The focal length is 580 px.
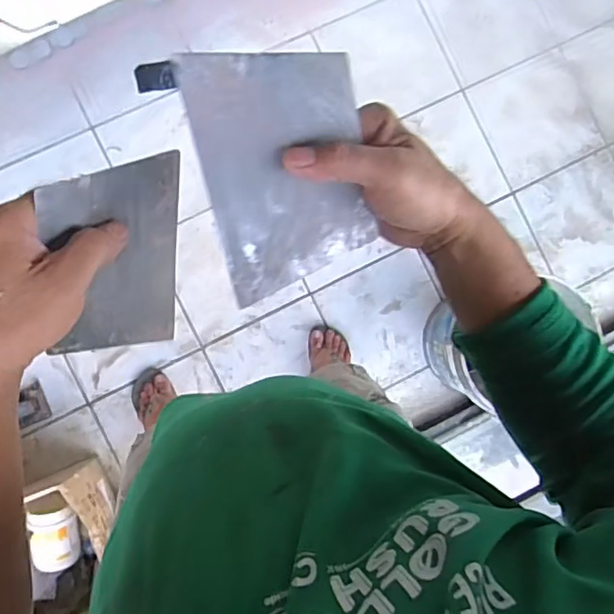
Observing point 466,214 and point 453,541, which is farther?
point 466,214

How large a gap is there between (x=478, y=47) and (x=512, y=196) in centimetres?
42.7

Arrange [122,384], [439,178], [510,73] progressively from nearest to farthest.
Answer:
[439,178] < [122,384] < [510,73]

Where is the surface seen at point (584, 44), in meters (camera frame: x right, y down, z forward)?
(0.751, -0.709, 1.563)

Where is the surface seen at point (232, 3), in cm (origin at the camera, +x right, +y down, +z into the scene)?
(-19.4, -78.5, 149.8)

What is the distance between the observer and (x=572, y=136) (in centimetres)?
154.5

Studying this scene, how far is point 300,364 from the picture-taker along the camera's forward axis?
143.5 cm

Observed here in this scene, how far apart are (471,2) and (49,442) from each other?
1608 millimetres

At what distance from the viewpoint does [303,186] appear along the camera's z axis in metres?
0.34

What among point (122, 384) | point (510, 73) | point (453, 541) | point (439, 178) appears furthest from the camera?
point (510, 73)

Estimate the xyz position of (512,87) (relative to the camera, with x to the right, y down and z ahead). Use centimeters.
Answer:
(55.0, -59.0, 155.3)

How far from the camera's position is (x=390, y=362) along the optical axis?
1478 millimetres

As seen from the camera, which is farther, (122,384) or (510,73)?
(510,73)

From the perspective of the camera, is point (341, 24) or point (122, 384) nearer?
point (122, 384)

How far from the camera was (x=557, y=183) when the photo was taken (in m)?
1.54

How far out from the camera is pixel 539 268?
1.55 meters

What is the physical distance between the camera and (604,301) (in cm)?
151.4

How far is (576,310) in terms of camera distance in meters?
1.20

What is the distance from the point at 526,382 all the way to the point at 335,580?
0.20m

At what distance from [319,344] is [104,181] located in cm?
110.4

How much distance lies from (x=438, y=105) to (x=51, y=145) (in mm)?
998

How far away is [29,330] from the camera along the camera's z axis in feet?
1.08

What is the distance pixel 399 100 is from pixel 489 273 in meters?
1.30
